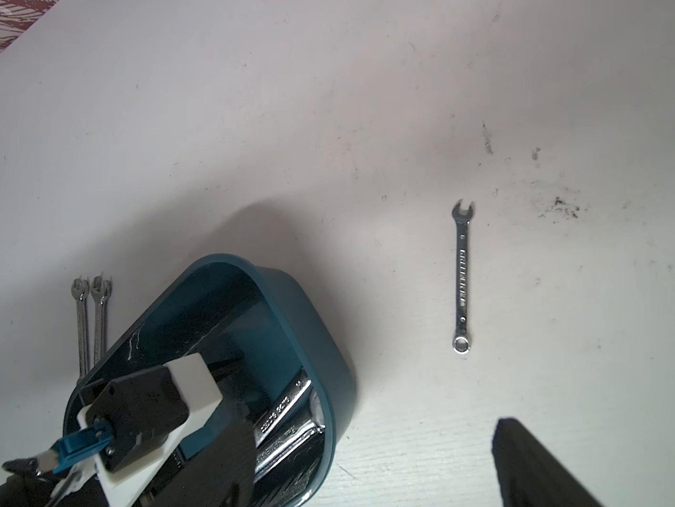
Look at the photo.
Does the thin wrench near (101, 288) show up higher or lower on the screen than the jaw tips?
higher

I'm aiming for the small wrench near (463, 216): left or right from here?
right

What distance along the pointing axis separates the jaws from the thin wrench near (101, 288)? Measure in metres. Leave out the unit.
0.238

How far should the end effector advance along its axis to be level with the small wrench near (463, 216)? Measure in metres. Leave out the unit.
0.153

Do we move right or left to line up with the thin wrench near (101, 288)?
left

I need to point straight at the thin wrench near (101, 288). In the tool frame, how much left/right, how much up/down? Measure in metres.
left: 0.306 / down: 0.107

